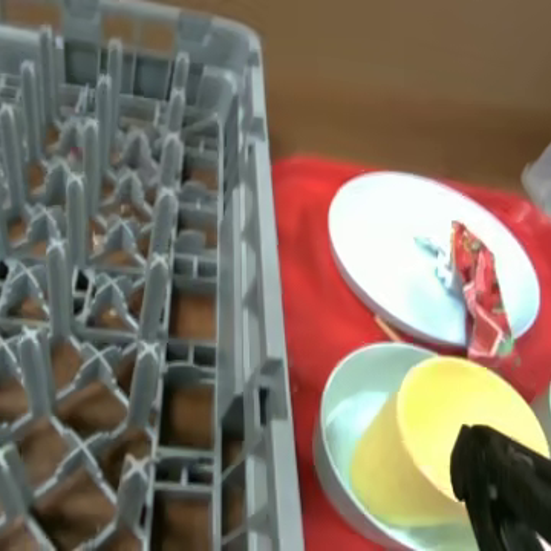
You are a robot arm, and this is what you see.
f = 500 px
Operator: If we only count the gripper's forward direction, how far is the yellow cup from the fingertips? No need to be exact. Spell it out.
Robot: one hundred forty-two millimetres
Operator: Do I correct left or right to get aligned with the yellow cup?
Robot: right
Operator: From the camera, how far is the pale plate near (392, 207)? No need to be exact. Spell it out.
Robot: four hundred fifty-five millimetres
